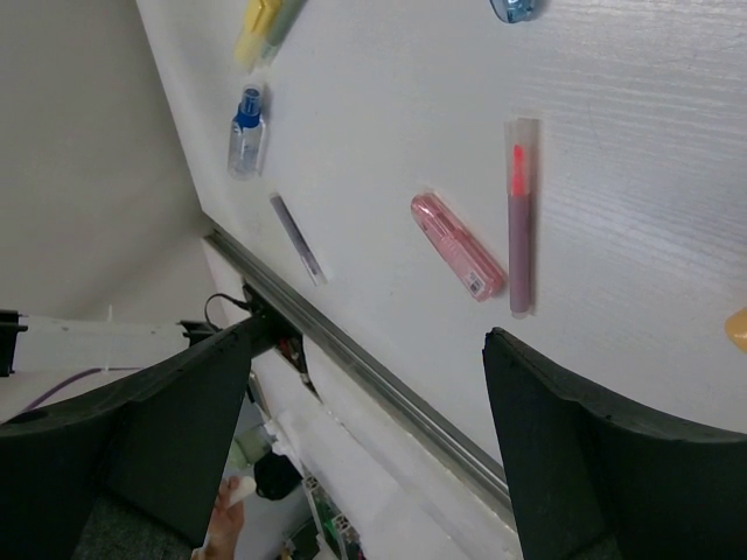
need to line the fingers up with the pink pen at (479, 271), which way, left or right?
right

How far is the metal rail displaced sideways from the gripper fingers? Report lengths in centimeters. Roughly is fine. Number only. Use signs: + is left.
-7

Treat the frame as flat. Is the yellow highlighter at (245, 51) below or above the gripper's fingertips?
above

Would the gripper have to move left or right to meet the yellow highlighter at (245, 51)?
left

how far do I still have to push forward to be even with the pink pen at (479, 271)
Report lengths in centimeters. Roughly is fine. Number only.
11

